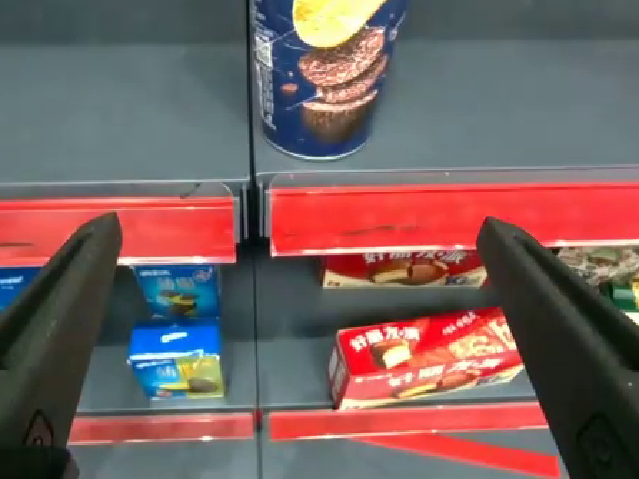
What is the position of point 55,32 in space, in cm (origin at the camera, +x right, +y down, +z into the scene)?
(-18.9, -14.9, 31.7)

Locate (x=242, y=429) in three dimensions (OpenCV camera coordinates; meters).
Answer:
(-0.091, 0.224, 0.544)

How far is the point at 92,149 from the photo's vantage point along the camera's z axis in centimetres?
25.5

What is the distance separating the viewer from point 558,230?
0.287 m

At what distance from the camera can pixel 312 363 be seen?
1.906ft

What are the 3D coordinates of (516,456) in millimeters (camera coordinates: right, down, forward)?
(289, 322, 721)

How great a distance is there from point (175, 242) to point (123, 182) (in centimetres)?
4.3

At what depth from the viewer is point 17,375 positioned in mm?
70

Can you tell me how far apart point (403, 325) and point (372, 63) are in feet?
1.144

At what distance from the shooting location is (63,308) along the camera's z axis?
3.29 inches

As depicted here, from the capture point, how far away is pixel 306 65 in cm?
22.5

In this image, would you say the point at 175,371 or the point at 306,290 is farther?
the point at 306,290

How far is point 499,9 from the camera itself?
1.206 feet

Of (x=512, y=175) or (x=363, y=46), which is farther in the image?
(x=512, y=175)

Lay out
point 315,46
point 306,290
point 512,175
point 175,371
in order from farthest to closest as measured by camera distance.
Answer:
1. point 306,290
2. point 175,371
3. point 512,175
4. point 315,46

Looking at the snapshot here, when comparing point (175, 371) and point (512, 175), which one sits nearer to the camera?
point (512, 175)

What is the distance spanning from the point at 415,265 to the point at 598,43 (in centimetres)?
32.1

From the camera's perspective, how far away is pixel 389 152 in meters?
0.276

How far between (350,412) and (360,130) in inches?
15.51

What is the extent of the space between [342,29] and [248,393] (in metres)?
0.449

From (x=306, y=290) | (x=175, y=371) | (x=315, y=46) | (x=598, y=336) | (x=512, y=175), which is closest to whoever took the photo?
(x=598, y=336)

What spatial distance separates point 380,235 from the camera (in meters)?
0.274

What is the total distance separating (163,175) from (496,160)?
0.188m
